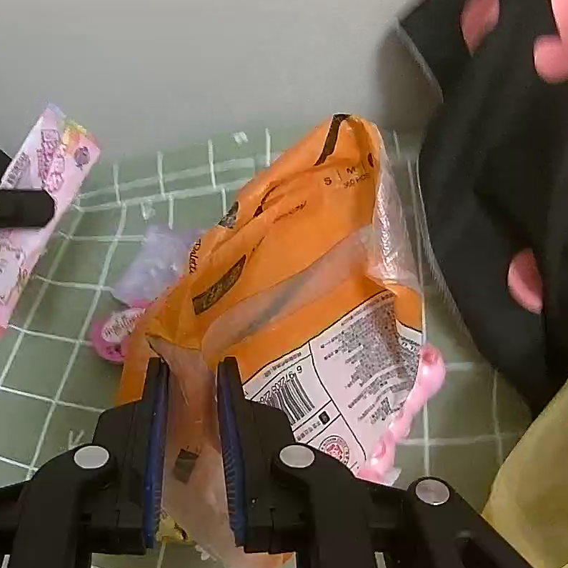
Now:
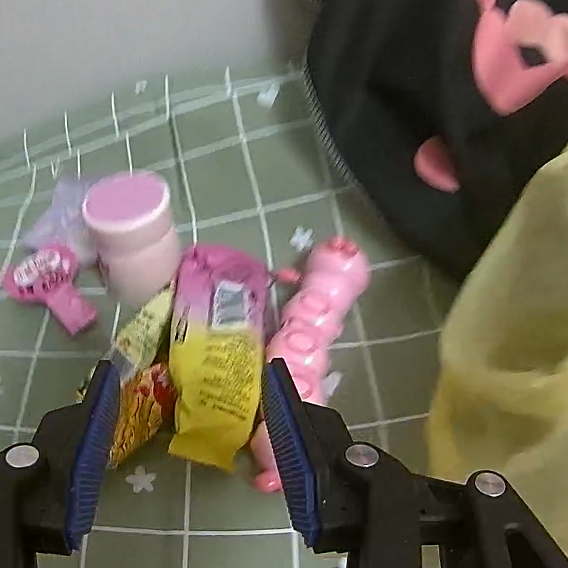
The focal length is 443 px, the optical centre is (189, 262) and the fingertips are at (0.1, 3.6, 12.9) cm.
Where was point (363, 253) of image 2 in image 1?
[440, 355]
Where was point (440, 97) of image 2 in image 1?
[544, 216]
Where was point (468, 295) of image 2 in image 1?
[527, 445]
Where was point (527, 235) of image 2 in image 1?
out of view
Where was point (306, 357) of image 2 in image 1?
[373, 459]
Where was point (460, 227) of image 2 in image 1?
[535, 350]
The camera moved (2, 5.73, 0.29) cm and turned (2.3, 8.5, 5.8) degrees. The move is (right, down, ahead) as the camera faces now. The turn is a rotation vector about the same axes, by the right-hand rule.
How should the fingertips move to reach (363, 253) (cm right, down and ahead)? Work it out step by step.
Match in image 1: (440, 355)
Lens distortion: too large to triangulate
Estimated depth ~ 25.4 cm
Right of the camera ~ 10.5 cm
Down from the camera ~ -0.6 cm
From the fingertips = (right, down, depth) - fingertips = (10.5, -0.6, 25.4) - (0.1, 3.6, 12.9) = (10.4, -4.2, 12.5) cm
If I closed now, would that point be between the fingertips? no
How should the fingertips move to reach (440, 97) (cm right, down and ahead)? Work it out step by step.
Match in image 1: (544, 216)
Lens distortion: too large to triangulate
Estimated depth ~ 20.2 cm
Right of the camera ~ 13.7 cm
Down from the camera ~ -9.0 cm
From the fingertips = (right, down, depth) - fingertips = (13.7, -9.0, 20.2) - (0.1, 3.6, 12.9) = (13.6, -12.6, 7.3) cm
If I closed now, would that point be between the fingertips? no
